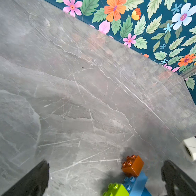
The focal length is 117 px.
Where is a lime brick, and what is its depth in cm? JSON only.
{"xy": [114, 193], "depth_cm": 18.1}
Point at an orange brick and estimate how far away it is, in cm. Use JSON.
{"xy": [133, 164], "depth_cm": 21.6}
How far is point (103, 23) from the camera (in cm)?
42.0
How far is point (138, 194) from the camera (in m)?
0.20
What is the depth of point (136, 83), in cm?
40.2
